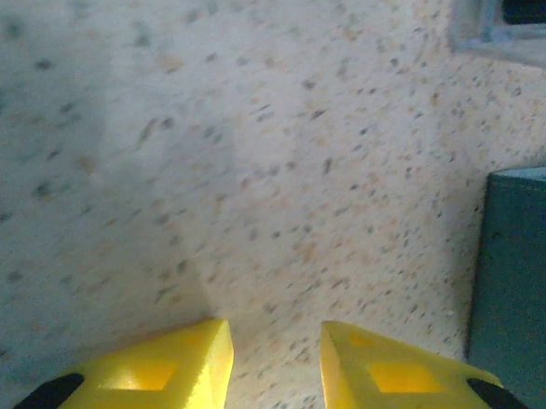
The point at (378, 329) and the point at (309, 1): which is further from the camera?
Answer: The point at (378, 329)
Estimate the real-world distance between the point at (378, 329) and the point at (309, 1). A rough figure will do.
Answer: 11 cm
Where along the depth axis is the point at (138, 350), counting from the camera? A rough figure will do.
Answer: 7 cm
